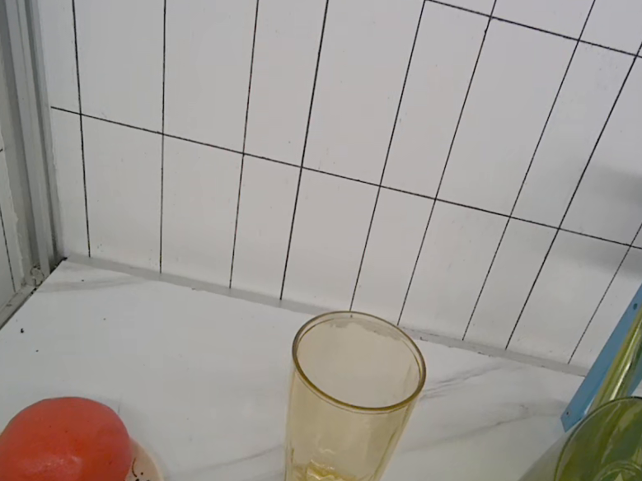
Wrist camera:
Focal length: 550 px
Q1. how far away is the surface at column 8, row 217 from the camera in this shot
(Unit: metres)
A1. 0.562 metres

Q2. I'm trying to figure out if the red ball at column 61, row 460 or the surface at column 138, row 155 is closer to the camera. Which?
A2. the red ball at column 61, row 460

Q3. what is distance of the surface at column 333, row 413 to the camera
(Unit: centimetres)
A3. 30.3 centimetres

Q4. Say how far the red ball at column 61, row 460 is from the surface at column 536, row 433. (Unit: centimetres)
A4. 39.7 centimetres

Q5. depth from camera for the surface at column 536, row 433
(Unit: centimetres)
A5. 49.5 centimetres

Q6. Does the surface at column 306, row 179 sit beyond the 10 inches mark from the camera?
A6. yes

